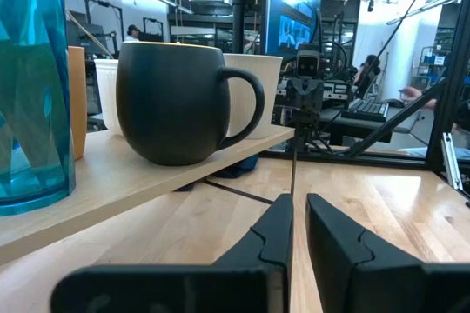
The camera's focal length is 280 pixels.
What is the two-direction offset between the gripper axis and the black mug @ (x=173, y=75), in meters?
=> It's 0.090 m to the left and 0.043 m up in the gripper's frame.
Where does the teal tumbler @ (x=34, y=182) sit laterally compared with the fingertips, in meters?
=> Looks like 0.166 m to the left.
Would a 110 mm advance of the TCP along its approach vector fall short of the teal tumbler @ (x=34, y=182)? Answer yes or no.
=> No
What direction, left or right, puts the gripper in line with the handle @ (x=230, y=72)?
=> It's left for the handle @ (x=230, y=72).
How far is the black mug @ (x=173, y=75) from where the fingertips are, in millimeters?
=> Close to 169 mm.
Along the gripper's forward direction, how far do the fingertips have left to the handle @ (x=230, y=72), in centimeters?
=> The handle @ (x=230, y=72) is 16.8 cm ahead.
